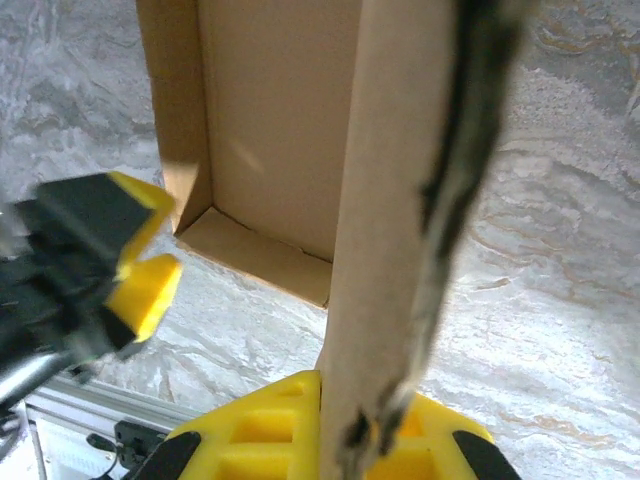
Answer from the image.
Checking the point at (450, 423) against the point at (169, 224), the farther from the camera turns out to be the point at (169, 224).
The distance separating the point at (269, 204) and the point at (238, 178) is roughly 37 mm.
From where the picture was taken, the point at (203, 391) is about 456 mm away.
